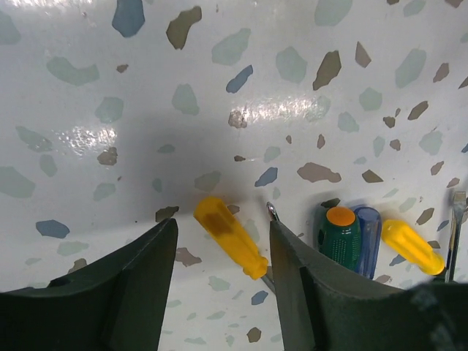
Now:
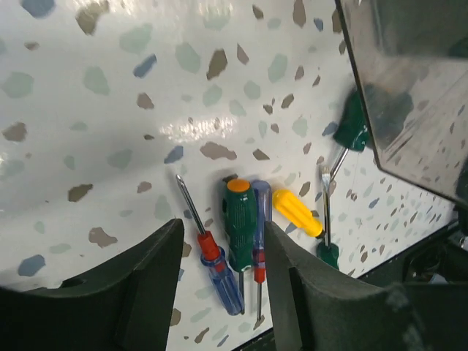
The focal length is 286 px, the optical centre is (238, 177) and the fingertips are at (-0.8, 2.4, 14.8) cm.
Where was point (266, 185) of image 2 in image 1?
[375, 214]
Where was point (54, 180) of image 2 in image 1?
[142, 202]
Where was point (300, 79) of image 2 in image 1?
[441, 80]
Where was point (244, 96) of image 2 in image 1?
[359, 108]
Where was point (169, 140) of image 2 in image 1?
[262, 162]
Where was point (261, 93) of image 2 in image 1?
[382, 102]
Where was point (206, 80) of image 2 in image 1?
[312, 90]
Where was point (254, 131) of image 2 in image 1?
[366, 149]
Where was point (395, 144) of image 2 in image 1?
out of view
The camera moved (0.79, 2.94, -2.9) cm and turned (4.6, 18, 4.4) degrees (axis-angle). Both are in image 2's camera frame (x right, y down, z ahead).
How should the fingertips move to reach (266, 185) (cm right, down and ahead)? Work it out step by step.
In image 1: (375, 214)
Lens distortion: small
With the camera's turn undone = (375, 214) rotated by (-4.6, -18, -4.4) degrees = (280, 227)
Disparity in y = 227 - 185 = 42 px
Pixels from centre = 227 - 177 = 50 px
Depth = (focal length * move down - pixels from centre * move ahead) / disparity = (286 * 2.94 - 50 * (-2.9)) / 42 = (840.84 - (-145)) / 42 = 985.84 / 42 = 23.5 cm
Right of the camera = (x - centre x) * depth / focal length = (266 - 238) * 23.5 / 286 = 2.3 cm
Down from the camera = (y - centre y) * depth / focal length = (185 - 177) * 23.5 / 286 = 0.7 cm
Offset = (right, down, depth) - fingertips = (2.3, 0.7, 23.5) - (-0.8, 2.4, 14.8) = (3.1, -1.7, 8.7) cm
Would the fingertips close on that exact spot? no
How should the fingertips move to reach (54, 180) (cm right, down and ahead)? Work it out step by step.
In image 1: (142, 202)
Lens distortion: small
With the camera's turn undone = (142, 202) rotated by (-4.6, -18, -4.4) degrees = (28, 245)
Disparity in y = 245 - 180 = 65 px
Pixels from centre = 245 - 177 = 68 px
Depth = (focal length * move down - pixels from centre * move ahead) / disparity = (286 * 2.94 - 68 * (-2.9)) / 65 = (840.84 - (-197.2)) / 65 = 1038.04 / 65 = 16.0 cm
Right of the camera = (x - centre x) * depth / focal length = (54 - 238) * 16.0 / 286 = -10.3 cm
Down from the camera = (y - centre y) * depth / focal length = (180 - 177) * 16.0 / 286 = 0.2 cm
Offset = (right, down, depth) - fingertips = (-10.3, 0.2, 16.0) - (-0.8, 2.4, 14.8) = (-9.5, -2.2, 1.2) cm
Would the fingertips close on that exact spot? no
